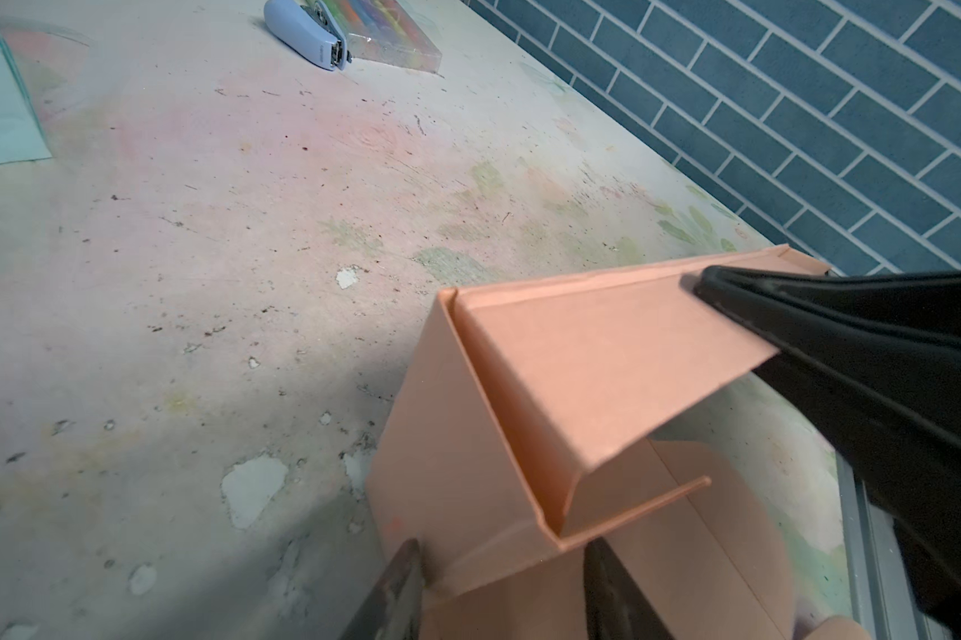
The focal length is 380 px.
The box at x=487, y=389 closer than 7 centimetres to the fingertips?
Yes.
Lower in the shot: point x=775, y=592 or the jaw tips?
Point x=775, y=592.
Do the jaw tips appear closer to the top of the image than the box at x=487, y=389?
No.
